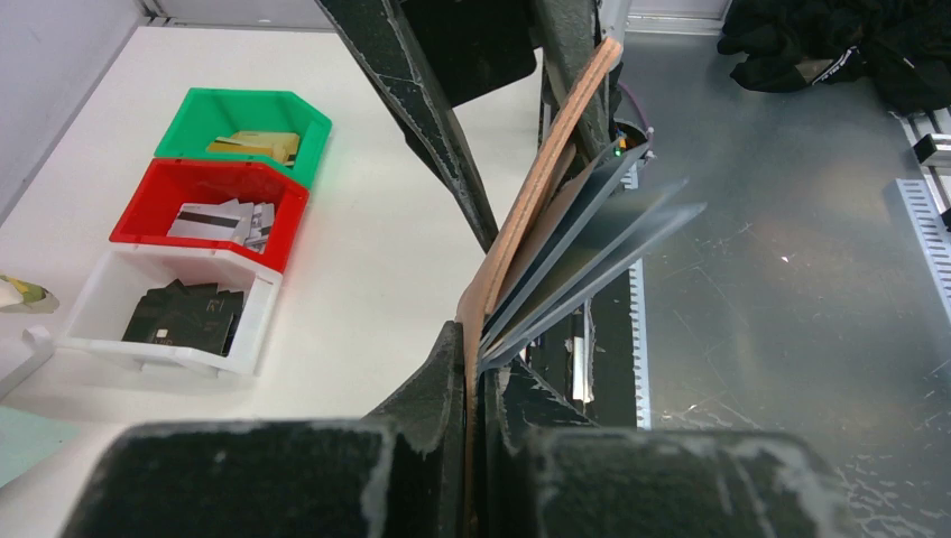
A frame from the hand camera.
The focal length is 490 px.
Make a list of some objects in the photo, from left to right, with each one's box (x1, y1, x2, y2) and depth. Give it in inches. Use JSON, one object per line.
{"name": "white plastic bin", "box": [57, 244, 283, 375], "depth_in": 20.0}
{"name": "red plastic bin", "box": [110, 159, 308, 273], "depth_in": 23.2}
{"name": "black card", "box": [122, 297, 164, 343], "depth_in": 21.0}
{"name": "black card", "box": [151, 295, 236, 354], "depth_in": 21.0}
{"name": "green plastic bin", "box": [155, 87, 332, 189], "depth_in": 25.3}
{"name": "white card", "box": [167, 202, 241, 241], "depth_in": 23.7}
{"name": "black card", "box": [185, 282, 218, 296], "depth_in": 22.0}
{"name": "black cloth", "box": [718, 0, 951, 113], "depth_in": 26.3}

